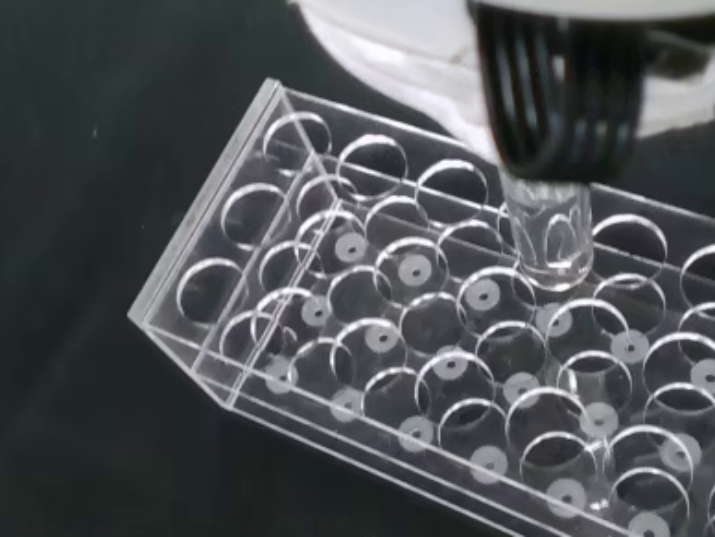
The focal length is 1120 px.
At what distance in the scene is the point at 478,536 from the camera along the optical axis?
31.9 cm

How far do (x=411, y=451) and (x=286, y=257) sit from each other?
0.069 m

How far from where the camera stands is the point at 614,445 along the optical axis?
0.316 m

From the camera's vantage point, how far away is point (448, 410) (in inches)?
13.04

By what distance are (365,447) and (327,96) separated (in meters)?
0.127

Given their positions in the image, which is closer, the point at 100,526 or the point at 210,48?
the point at 100,526

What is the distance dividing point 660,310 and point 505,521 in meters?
0.075

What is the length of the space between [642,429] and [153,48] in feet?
0.736

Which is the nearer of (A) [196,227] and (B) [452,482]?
(A) [196,227]

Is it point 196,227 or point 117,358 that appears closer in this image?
point 196,227

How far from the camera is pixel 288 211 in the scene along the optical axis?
13.03 inches

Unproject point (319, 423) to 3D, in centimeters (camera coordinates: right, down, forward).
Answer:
(-1.1, 4.7, 34.1)

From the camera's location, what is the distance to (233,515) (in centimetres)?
33.7

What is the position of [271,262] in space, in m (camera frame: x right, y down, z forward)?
(-0.025, -0.002, 0.333)

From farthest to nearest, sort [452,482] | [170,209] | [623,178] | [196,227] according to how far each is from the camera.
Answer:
[170,209]
[623,178]
[452,482]
[196,227]

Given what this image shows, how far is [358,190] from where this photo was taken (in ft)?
1.169

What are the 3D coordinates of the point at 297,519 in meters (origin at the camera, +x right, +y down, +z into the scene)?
(-0.018, 0.074, 0.332)

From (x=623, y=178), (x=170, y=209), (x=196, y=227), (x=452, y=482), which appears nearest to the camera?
(x=196, y=227)

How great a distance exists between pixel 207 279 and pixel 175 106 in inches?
4.77

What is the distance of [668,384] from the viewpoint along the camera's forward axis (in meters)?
0.319

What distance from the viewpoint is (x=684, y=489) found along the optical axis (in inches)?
12.10

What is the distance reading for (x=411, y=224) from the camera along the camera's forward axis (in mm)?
355

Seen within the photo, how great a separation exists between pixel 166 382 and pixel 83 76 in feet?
0.427
